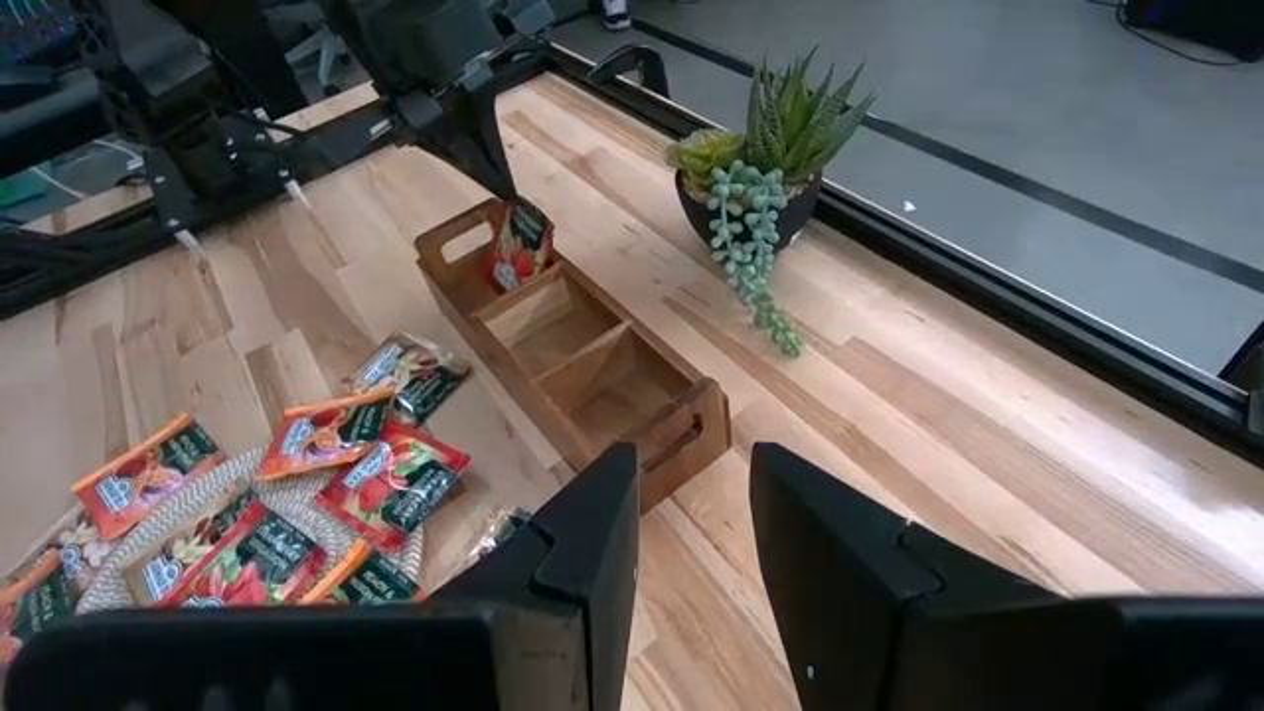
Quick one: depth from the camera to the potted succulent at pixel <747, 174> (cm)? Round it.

41

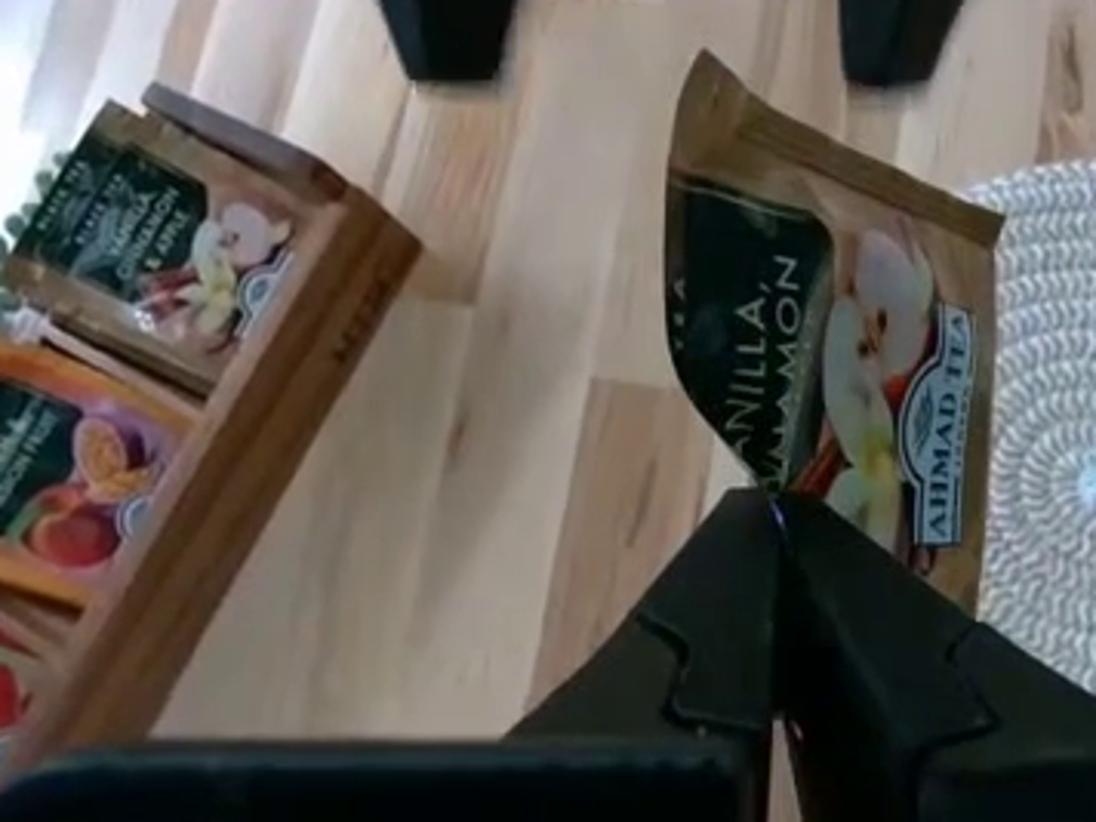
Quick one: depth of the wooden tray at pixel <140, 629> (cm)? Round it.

30

